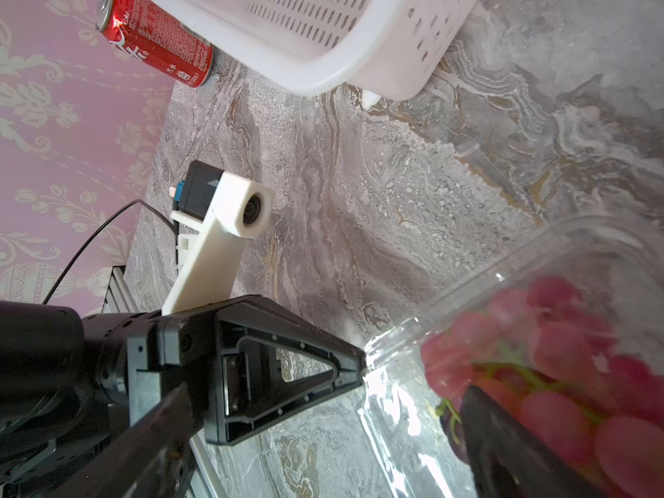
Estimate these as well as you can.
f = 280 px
| estimated depth of the spot at (166,199) | 42 cm |
| the spot at (166,199) / the spot at (196,301) distance | 33 cm |
| line length the spot at (280,470) to the spot at (445,457) | 15 cm |
| the spot at (455,54) observed depth | 19 cm |
